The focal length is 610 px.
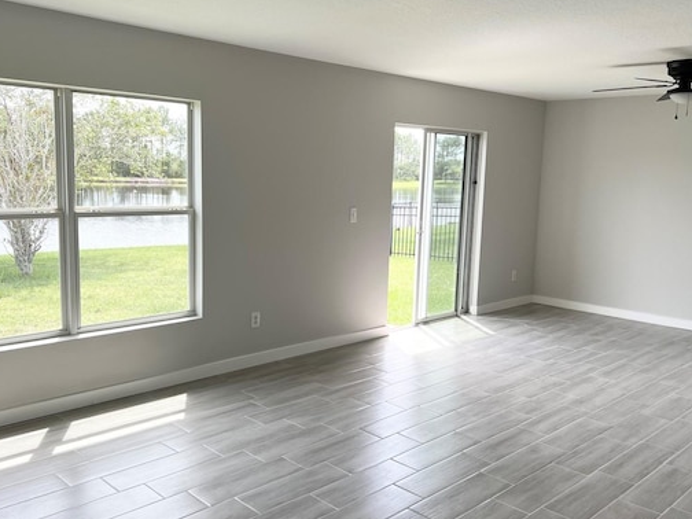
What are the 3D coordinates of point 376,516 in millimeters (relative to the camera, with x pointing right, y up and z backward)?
(138, -1162, -2762)

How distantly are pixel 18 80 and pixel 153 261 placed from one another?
143cm

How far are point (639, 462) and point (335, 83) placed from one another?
3.50 meters

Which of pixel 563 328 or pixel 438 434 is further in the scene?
pixel 563 328

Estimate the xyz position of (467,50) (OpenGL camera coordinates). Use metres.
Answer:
(0.86, 1.49, -4.43)

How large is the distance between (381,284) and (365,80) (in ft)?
6.08

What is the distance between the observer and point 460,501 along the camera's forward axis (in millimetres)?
2935

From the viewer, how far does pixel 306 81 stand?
16.0 ft

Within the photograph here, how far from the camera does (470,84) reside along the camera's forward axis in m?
6.15

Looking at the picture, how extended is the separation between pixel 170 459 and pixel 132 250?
1.54 meters

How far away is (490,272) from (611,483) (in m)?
4.05

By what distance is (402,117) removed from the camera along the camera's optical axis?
18.8 ft

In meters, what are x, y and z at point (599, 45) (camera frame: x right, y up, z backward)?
(1.69, 1.43, -4.21)

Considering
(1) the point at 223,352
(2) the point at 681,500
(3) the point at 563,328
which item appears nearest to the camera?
(2) the point at 681,500

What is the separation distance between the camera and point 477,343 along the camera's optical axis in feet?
19.0

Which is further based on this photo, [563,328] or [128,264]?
[563,328]

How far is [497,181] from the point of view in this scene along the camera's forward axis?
23.0 feet

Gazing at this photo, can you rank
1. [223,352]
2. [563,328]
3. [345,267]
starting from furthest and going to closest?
[563,328] > [345,267] > [223,352]

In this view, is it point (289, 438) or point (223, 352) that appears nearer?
point (289, 438)

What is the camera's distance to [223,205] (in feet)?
14.6

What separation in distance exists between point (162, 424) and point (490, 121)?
481 centimetres

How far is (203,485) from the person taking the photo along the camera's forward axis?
2.96m

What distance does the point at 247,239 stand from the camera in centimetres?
463
